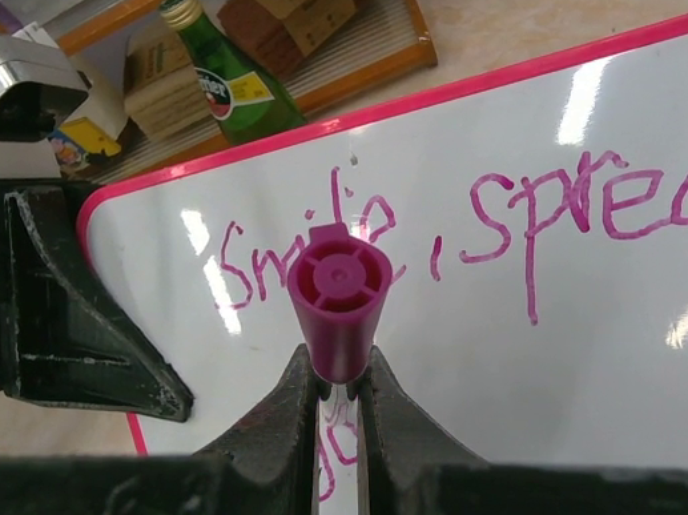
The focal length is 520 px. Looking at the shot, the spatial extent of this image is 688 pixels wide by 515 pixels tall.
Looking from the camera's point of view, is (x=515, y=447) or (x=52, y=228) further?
(x=52, y=228)

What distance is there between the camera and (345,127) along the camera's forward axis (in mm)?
198

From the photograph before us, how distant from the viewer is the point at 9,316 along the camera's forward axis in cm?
23.5

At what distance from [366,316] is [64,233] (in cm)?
20.7

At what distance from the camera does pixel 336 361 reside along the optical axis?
97 millimetres

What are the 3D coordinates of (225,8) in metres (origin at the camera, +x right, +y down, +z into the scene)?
(-0.130, -0.274, 0.590)

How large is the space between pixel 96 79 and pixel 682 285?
59.3 cm

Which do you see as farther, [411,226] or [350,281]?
[411,226]

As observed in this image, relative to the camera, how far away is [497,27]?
0.508 metres

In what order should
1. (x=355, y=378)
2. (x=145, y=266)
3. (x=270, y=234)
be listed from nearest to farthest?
(x=355, y=378), (x=270, y=234), (x=145, y=266)

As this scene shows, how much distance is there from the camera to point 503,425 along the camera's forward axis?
0.640 ft

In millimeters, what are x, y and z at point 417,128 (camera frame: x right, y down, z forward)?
(26, -46, 189)

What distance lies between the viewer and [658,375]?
0.564 ft

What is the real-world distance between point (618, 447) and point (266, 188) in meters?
0.164

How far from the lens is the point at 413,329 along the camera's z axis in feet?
0.656

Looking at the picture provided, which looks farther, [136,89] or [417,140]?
[136,89]

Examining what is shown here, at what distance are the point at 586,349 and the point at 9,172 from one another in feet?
0.847

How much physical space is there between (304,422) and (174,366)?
166mm

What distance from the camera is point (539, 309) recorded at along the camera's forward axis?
183mm

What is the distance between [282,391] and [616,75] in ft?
0.470

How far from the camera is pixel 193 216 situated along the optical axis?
0.227 metres

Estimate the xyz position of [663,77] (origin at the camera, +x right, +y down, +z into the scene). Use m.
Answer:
(0.099, -0.056, 0.161)

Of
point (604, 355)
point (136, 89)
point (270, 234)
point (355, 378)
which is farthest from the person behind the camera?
point (136, 89)
